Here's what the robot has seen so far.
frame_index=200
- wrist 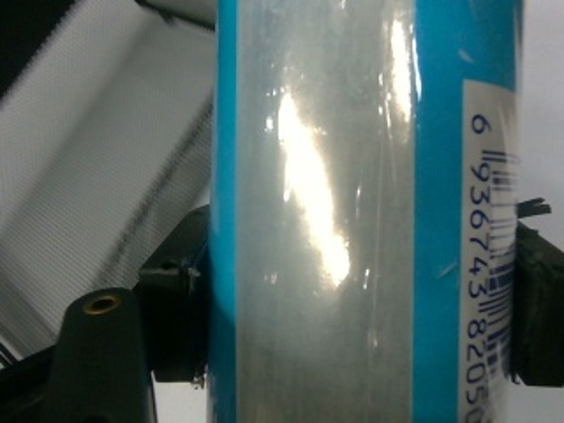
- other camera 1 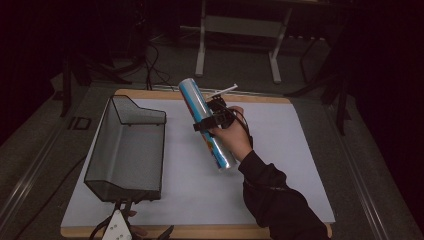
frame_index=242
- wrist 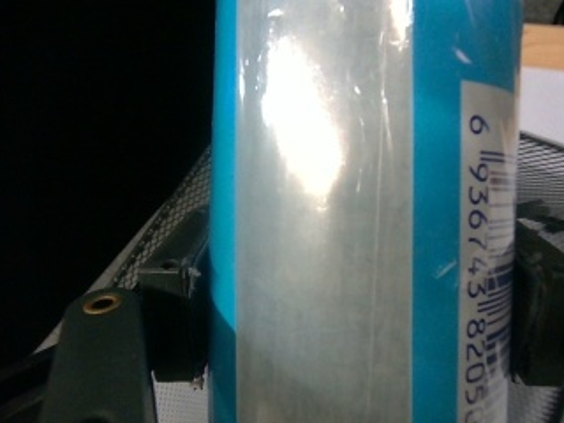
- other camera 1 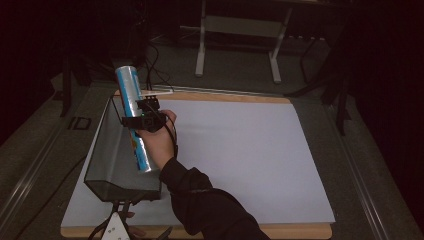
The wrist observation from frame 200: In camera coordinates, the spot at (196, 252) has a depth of 3.1 in.
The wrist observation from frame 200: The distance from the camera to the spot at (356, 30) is 2.3 in.
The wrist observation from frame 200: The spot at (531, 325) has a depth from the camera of 2.8 in.
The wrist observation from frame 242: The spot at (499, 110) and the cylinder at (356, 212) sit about 1.2 in from each other.
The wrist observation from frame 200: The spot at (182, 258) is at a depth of 3.0 in.
